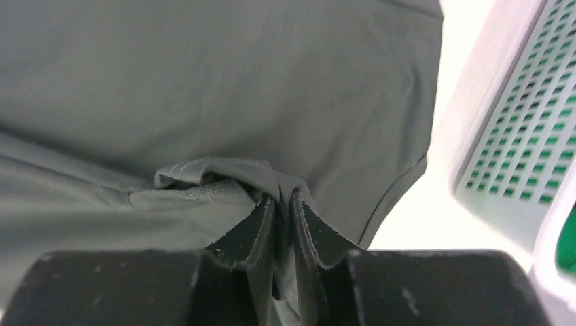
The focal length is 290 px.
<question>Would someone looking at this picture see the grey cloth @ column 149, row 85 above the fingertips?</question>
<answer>Yes.</answer>
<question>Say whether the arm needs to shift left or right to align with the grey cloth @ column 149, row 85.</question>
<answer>Left.</answer>
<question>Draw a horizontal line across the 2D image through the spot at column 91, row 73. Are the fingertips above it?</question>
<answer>No.</answer>
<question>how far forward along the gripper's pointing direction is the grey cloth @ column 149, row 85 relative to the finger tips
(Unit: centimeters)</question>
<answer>7.7 centimetres.</answer>
